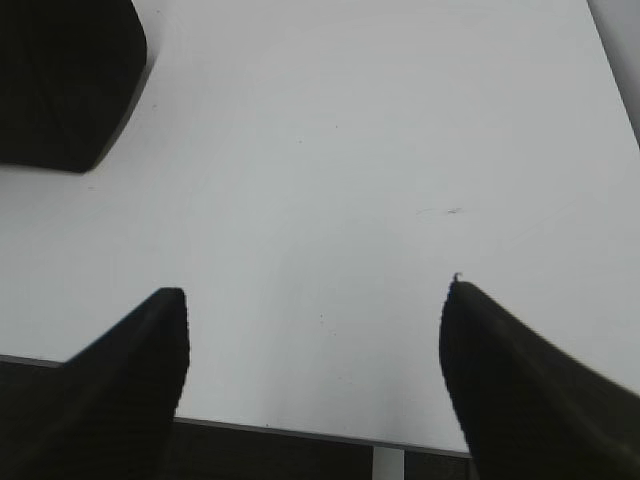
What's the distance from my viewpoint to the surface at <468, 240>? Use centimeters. About 38.6 cm
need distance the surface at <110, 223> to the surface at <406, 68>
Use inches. About 12.1 in
